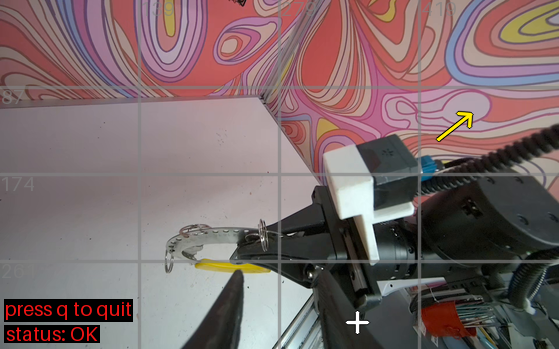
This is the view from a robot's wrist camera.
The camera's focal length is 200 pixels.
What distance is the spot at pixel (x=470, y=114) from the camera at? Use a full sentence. From where the picture was taken, the spot at pixel (x=470, y=114) is about 20.6 in away.
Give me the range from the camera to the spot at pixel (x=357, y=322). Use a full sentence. The spot at pixel (x=357, y=322) is at a depth of 2.5 in.
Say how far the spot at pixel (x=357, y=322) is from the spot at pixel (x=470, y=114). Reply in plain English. Straight-line distance, the spot at pixel (x=357, y=322) to the spot at pixel (x=470, y=114): 27.3 in.
